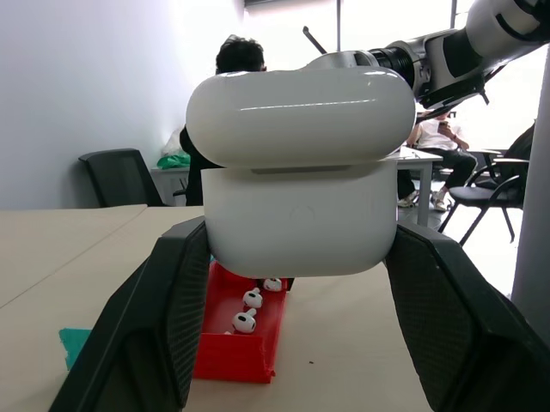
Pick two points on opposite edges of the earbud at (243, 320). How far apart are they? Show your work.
Actual span ≈ 1.9 cm
Edges: (233, 320), (255, 321)
Span in pixels = √((255 - 233)² + (321 - 320)²) = 22 px
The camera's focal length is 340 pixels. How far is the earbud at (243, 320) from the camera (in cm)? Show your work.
Depth = focal length · actual span / span in pixels = 340 · 1.9 / 22 = 29.4 cm
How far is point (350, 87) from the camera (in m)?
0.073
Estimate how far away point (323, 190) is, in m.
0.084
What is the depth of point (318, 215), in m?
0.085
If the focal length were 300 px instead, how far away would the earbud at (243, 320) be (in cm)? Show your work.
Depth = focal length · actual span / span in pixels = 300 · 1.9 / 22 = 25.9 cm
